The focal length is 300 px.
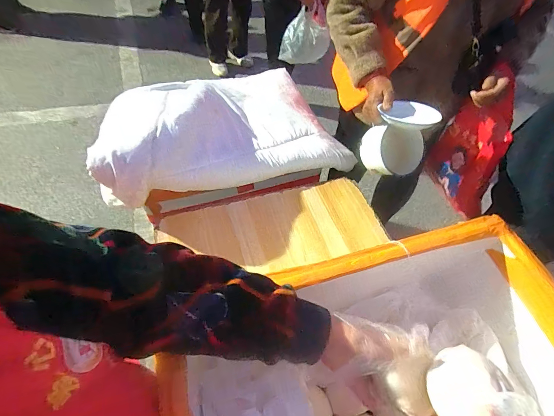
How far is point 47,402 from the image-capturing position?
17.4cm

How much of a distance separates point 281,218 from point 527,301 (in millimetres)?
541

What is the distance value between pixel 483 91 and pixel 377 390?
72.7cm

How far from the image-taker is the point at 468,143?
2.826ft

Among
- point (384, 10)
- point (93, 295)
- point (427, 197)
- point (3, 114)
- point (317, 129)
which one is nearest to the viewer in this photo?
point (93, 295)

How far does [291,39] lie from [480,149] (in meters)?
1.00

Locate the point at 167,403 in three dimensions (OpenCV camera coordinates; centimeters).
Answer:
(-11.1, 19.9, 31.1)

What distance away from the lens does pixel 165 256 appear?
0.30 meters

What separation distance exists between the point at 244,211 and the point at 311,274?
1.374 ft

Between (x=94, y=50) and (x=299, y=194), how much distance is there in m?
2.19

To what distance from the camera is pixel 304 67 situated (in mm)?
2090

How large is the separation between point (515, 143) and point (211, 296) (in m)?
0.83

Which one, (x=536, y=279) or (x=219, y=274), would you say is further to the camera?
(x=536, y=279)

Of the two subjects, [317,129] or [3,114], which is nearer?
[317,129]

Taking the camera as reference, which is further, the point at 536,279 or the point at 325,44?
the point at 325,44

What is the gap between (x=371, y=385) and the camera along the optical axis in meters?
0.37

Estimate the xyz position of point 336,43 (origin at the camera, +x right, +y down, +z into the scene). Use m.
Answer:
(0.162, -0.444, 0.802)

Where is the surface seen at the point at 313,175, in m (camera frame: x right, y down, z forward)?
(0.125, -0.110, 1.009)

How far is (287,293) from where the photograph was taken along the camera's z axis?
34.3cm

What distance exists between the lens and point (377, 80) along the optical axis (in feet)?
2.36

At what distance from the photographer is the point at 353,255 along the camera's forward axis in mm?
451

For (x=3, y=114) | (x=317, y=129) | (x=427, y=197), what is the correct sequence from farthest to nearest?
(x=3, y=114), (x=427, y=197), (x=317, y=129)

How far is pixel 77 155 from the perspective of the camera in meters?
1.87
